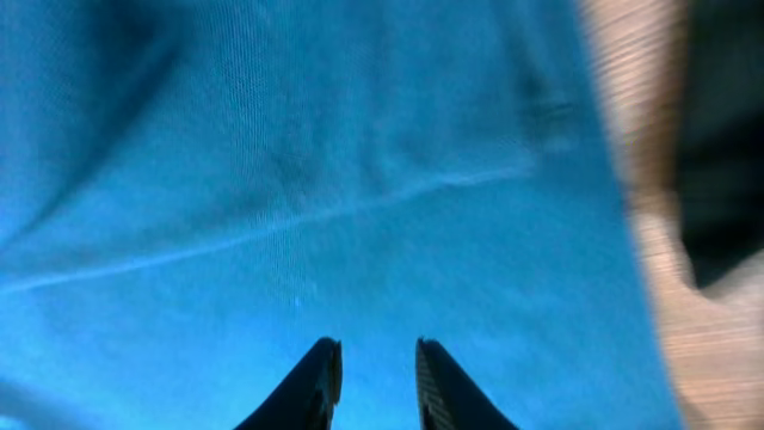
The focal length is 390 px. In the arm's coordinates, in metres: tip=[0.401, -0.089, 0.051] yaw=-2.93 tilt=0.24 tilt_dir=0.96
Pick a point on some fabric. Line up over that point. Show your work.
Fabric: pixel (720, 151)
Where the gripper would land: (408, 215)
Error right in the image ~ 0.086 m
Error up in the image ~ 0.037 m
Image right, in the arm's axes = (cos(yaw), sin(yaw)) = (cos(-2.93), sin(-2.93)) = (-0.978, -0.210)
Image up, in the arm's axes = (-sin(yaw), cos(yaw)) = (0.210, -0.978)
Move = error right * image right + error up * image up = 0.086 * (-0.978, -0.210) + 0.037 * (0.210, -0.978) = (-0.076, -0.054) m
New position = tip + move = (0.401, -0.089) + (-0.076, -0.054) = (0.325, -0.143) m
Distance to move = sqrt((-0.076)**2 + (-0.054)**2) = 0.093 m
Lined up before moving (within 0.02 m)? 0.093 >= 0.02, so no
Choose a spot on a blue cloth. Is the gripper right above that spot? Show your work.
Blue cloth: pixel (303, 171)
Where the gripper would land: (408, 215)
Error right in the image ~ -0.040 m
Error up in the image ~ 0.015 m
Image right, in the arm's axes = (cos(yaw), sin(yaw)) = (cos(-2.93), sin(-2.93)) = (-0.978, -0.210)
Image up, in the arm's axes = (-sin(yaw), cos(yaw)) = (0.210, -0.978)
Move = error right * image right + error up * image up = -0.040 * (-0.978, -0.210) + 0.015 * (0.210, -0.978) = (0.042, -0.006) m
New position = tip + move = (0.401, -0.089) + (0.042, -0.006) = (0.443, -0.095) m
Distance to move = sqrt(0.042**2 + (-0.006)**2) = 0.042 m
Lined up (within 0.02 m)? 0.042 >= 0.02, so no
